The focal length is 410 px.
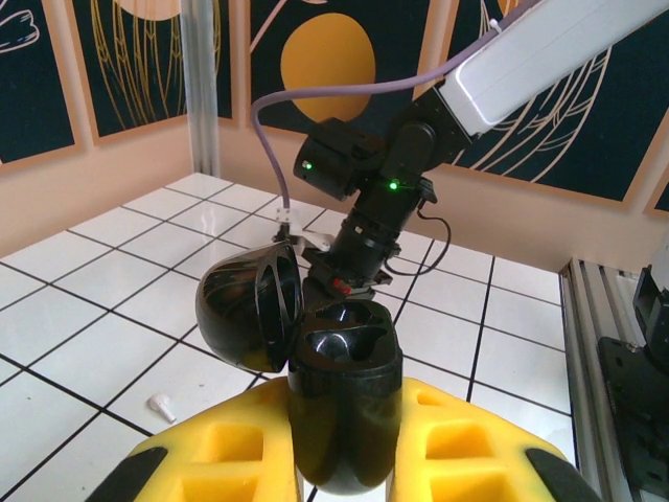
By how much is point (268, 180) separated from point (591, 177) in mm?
576

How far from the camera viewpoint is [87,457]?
0.327 metres

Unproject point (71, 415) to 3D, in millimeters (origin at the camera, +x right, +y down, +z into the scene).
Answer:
(-228, 142, 357)

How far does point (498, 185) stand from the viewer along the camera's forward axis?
0.687m

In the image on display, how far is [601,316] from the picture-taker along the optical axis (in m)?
0.558

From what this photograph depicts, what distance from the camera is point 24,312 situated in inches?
18.01

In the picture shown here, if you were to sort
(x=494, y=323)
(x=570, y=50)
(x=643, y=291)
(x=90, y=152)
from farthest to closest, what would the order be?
(x=90, y=152)
(x=494, y=323)
(x=643, y=291)
(x=570, y=50)

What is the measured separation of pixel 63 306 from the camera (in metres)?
0.472

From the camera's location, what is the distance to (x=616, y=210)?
63.5cm

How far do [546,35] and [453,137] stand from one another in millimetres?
93

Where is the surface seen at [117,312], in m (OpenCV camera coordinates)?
(-0.248, 0.068, 0.474)

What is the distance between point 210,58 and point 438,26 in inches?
16.45

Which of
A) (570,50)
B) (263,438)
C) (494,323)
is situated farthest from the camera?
(494,323)

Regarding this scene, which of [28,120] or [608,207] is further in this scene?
[608,207]

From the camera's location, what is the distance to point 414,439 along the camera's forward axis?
0.066 m

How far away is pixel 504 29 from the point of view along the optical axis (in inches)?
11.94

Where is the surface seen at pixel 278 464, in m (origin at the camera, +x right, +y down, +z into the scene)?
(-0.008, 0.031, 0.060)

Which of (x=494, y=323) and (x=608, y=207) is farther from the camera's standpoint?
(x=608, y=207)

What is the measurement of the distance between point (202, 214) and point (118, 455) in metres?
0.430

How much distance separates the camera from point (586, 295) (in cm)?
60.9

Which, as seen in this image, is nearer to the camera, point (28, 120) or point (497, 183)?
point (28, 120)

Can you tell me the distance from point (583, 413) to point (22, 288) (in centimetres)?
64.1

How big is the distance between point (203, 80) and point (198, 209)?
0.268m
